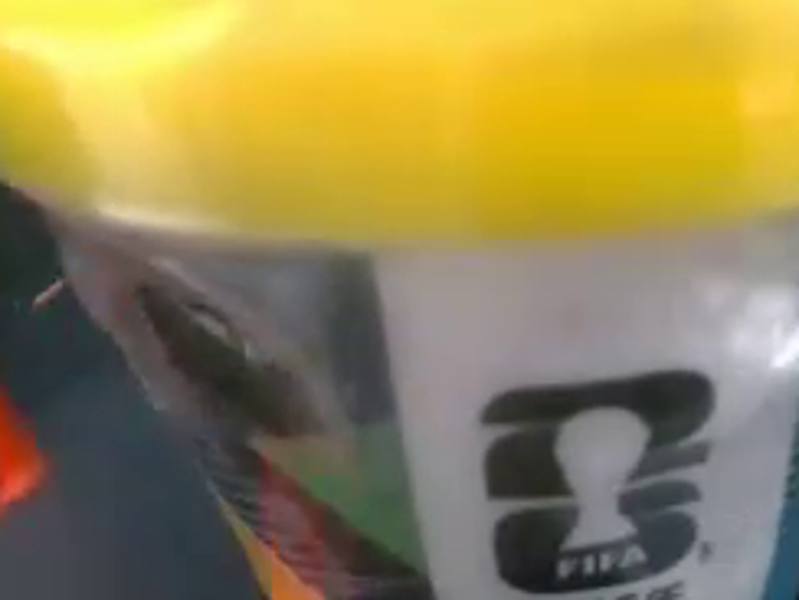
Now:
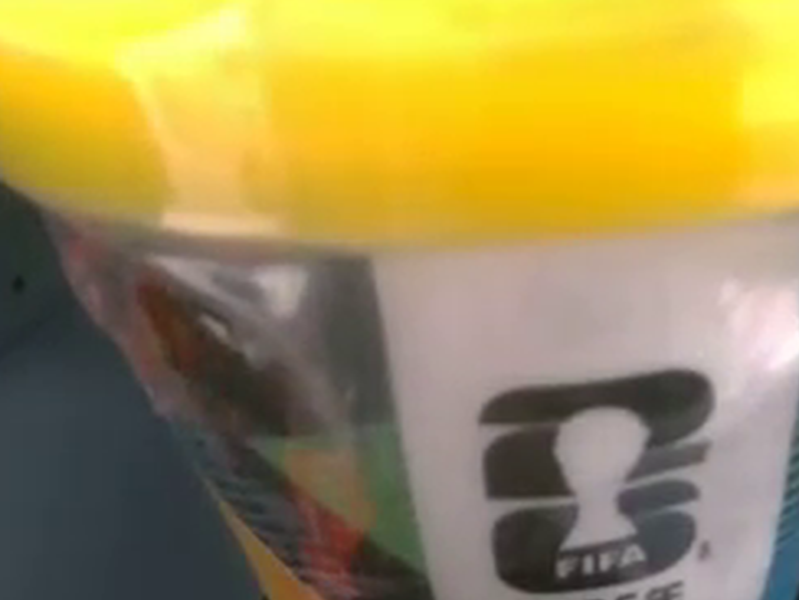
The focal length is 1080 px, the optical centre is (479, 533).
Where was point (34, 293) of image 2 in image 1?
hidden
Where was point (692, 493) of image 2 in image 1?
on the gripper
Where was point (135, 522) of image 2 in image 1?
hidden
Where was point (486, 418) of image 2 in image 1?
on the gripper
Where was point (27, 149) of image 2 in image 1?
on the gripper
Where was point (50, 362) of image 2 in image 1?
hidden
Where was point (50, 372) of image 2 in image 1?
hidden
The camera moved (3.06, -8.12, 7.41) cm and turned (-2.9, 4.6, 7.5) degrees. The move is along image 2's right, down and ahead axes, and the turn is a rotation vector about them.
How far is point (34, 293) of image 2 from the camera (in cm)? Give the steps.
In image 1: hidden, so can't triangulate
Depth: about 38.1 cm
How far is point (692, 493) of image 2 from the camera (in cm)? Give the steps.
In image 1: it moves with the camera, so can't triangulate
Depth: about 4.7 cm
